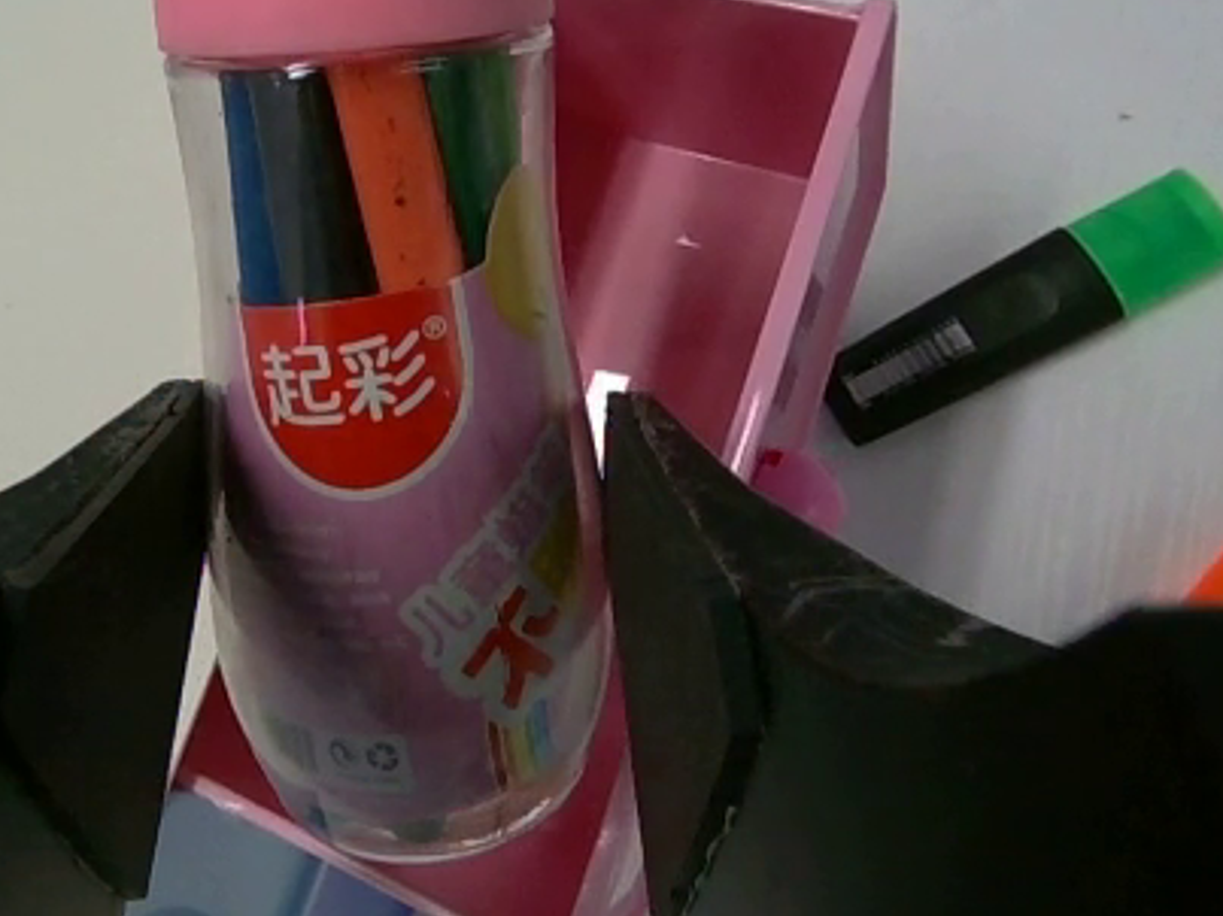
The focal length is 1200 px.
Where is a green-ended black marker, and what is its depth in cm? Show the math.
Position in the image: (1157, 241)
Endpoints: (1003, 259), (1051, 354)
Span in the image = sqrt((1051 - 1003)^2 + (354 - 259)^2) = 106 px
Physical span ≈ 2.6 cm
Depth = focal length * physical span / span in the image = 1200 * 2.6 / 106 = 29.4 cm
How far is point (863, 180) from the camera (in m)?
0.204
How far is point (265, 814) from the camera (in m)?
0.178
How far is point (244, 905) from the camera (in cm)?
21.2
